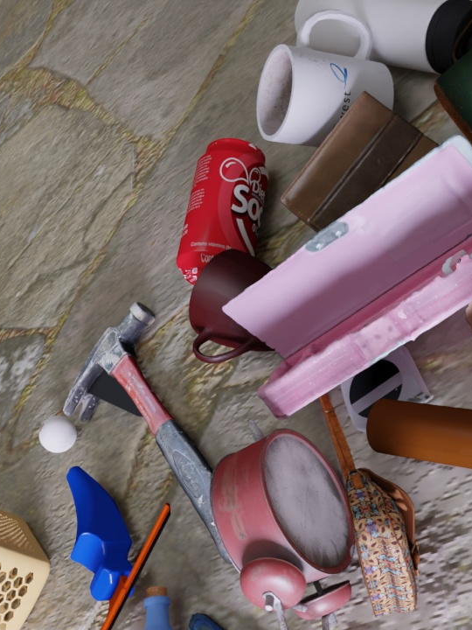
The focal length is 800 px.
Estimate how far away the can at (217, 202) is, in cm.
80.1
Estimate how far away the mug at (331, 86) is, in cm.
72.2
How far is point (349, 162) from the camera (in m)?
0.67
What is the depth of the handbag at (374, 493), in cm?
58.1
